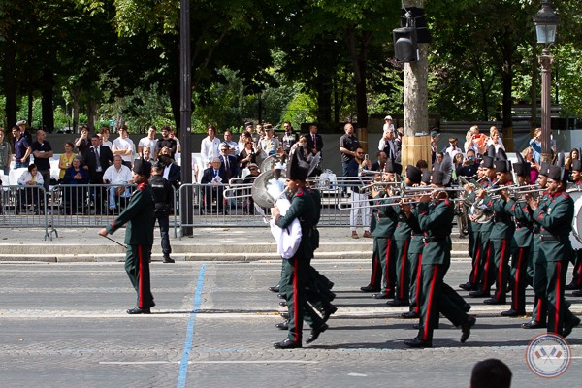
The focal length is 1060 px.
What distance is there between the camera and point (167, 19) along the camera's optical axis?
2588 centimetres

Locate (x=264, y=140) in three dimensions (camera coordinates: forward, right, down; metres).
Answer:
(23.69, -0.60, -1.21)

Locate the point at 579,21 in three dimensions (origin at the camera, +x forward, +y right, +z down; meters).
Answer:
(32.25, 8.82, -5.26)

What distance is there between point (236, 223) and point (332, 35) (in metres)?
14.1

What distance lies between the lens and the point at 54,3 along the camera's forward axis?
3228 cm

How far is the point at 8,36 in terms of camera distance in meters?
31.6

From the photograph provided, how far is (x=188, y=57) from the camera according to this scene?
19.2 metres

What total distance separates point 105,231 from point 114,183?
27.5 ft

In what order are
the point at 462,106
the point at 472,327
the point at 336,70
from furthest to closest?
the point at 462,106
the point at 336,70
the point at 472,327

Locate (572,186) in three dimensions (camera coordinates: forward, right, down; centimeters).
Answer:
(1380, 368, -10)

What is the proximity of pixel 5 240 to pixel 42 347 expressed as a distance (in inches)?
371

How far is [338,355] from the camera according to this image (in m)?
10.1

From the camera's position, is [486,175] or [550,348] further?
[486,175]

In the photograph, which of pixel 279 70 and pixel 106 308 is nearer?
pixel 106 308

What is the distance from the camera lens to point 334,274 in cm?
1595

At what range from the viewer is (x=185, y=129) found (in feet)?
63.8

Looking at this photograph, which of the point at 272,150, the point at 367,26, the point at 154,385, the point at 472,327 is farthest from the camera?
the point at 367,26

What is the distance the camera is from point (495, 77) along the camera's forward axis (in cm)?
4381

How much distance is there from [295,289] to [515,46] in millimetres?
28206

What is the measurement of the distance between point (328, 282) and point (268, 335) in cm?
102

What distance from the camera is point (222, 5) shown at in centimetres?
2841

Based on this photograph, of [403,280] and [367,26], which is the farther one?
[367,26]

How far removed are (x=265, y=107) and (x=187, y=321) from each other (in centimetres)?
3926
